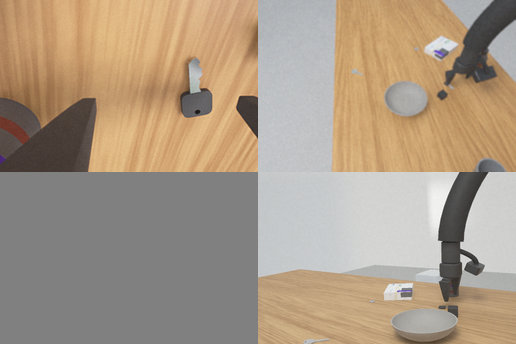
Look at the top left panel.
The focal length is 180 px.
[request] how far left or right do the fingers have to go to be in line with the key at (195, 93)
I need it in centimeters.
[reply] 2.4 centimetres right
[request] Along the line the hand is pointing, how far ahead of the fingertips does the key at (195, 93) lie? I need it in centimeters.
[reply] ~2.0 centimetres
